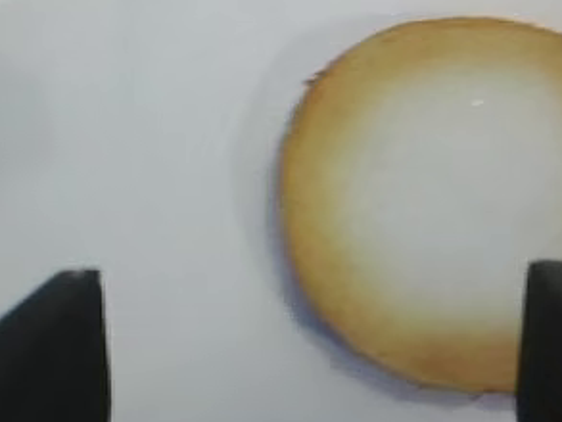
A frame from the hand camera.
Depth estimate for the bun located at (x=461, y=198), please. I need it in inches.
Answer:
9.1 inches.
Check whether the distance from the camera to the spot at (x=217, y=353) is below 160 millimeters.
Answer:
No.
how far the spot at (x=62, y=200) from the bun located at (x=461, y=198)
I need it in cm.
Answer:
10.4 centimeters.
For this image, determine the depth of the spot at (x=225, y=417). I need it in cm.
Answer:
25.5 centimeters.
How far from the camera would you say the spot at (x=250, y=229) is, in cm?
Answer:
25.0 centimeters.
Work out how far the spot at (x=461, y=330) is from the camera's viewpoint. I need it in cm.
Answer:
23.4 centimeters.
